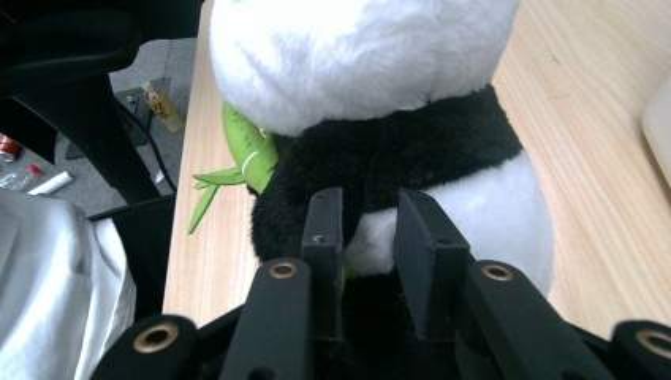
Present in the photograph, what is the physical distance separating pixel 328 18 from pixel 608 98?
0.917 ft

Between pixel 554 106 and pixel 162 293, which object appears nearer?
pixel 554 106

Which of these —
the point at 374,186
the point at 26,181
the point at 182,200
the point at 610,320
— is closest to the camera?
the point at 374,186

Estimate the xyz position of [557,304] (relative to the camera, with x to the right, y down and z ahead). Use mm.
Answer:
(134, 69, 205)

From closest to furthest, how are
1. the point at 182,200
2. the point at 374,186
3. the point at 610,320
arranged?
1. the point at 374,186
2. the point at 610,320
3. the point at 182,200

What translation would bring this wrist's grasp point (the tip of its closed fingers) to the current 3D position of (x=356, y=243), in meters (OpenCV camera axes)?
(0.000, 0.014, 0.022)

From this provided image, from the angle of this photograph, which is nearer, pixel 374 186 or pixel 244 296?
pixel 374 186

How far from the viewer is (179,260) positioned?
25.2 cm

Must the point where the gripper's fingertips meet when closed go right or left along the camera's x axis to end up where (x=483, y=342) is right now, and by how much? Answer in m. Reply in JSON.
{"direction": "right", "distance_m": 0.019}

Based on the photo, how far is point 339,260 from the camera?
2.98 inches

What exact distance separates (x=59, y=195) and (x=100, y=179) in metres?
0.145

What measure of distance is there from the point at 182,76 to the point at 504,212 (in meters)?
1.524

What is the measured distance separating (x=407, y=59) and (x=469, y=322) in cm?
8.4

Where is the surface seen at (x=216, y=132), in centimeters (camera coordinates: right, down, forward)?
(-10.9, -5.3, 31.4)

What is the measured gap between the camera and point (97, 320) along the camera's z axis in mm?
292

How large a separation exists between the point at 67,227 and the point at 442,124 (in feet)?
1.201

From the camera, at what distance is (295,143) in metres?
0.150

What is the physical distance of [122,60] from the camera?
34.9 centimetres

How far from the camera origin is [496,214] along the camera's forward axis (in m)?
0.126

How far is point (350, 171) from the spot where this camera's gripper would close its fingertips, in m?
0.030

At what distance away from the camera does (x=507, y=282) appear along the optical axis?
6.6 centimetres

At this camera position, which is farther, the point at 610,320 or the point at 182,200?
the point at 182,200

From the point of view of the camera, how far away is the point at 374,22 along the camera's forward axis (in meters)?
0.110

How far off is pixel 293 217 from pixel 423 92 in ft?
0.229

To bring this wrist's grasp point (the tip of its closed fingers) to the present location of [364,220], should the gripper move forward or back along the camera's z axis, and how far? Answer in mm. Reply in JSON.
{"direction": "forward", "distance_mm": 24}

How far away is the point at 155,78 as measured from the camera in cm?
141.8

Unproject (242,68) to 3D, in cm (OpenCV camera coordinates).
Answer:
(-3.8, -4.9, 13.9)
